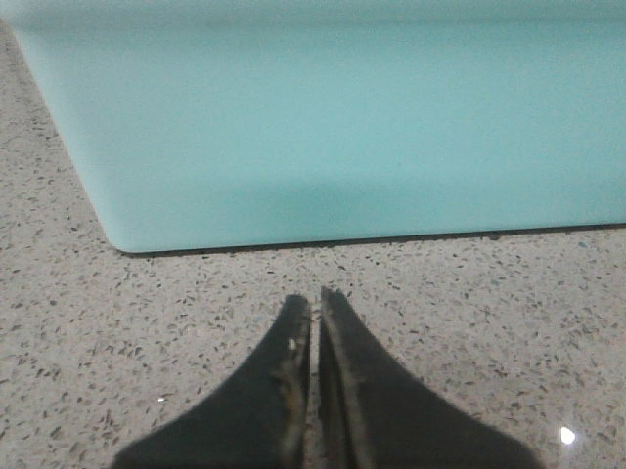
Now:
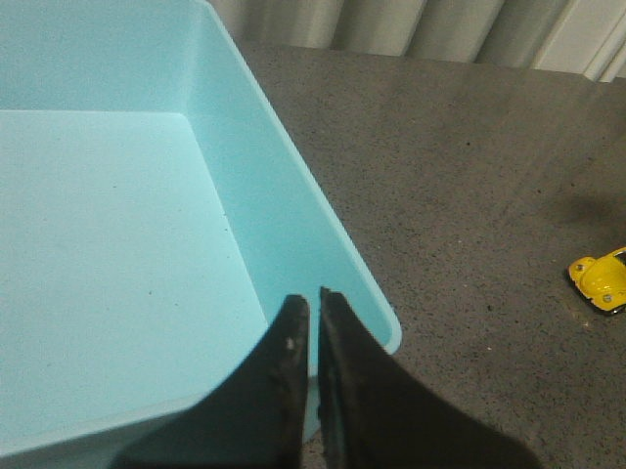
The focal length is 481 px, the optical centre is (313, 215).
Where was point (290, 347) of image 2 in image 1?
on the gripper
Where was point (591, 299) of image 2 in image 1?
out of view
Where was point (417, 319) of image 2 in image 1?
out of view
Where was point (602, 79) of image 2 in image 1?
out of view
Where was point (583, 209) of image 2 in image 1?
out of view
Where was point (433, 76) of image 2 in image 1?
out of view
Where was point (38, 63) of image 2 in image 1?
out of view
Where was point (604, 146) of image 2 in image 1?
out of view
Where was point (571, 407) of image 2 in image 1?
out of view
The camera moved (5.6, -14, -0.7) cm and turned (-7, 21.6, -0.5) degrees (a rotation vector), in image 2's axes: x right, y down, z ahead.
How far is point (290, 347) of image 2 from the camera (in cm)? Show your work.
Same point in image 1: it moves with the camera, so can't triangulate
Depth by eye ≈ 8.5 cm
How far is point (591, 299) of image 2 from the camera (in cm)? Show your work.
Same point in image 1: out of view, so can't triangulate
Depth by eye ≈ 39.1 cm
